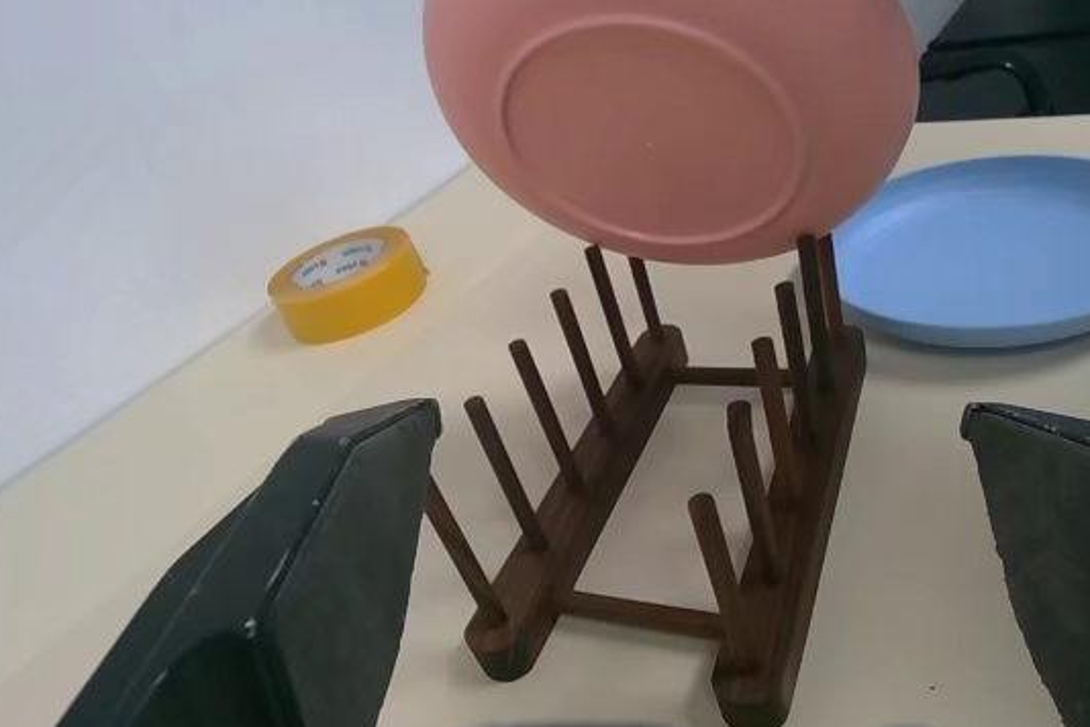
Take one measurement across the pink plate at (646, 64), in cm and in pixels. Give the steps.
Real size ≈ 16.5 cm
Opposite edges: (429, 64), (915, 64)
Size in pixels = 915 − 429 = 486 px
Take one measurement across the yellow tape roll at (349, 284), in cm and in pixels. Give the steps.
Real size ≈ 10.2 cm
Opposite edges: (283, 318), (414, 252)
Size in pixels = √((414 − 283)² + (318 − 252)²) = 147 px
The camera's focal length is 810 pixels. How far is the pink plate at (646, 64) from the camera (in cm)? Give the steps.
Depth = focal length × real size / size in pixels = 810 × 16.5 / 486 = 27.5 cm
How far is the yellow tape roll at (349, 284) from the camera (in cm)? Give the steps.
Depth = focal length × real size / size in pixels = 810 × 10.2 / 147 = 56.2 cm
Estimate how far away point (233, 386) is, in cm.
54.2
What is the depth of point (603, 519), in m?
0.345
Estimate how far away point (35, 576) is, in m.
0.417
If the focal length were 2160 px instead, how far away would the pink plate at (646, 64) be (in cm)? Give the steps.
Depth = focal length × real size / size in pixels = 2160 × 16.5 / 486 = 73.3 cm
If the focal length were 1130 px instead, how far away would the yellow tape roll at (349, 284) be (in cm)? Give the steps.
Depth = focal length × real size / size in pixels = 1130 × 10.2 / 147 = 78.4 cm
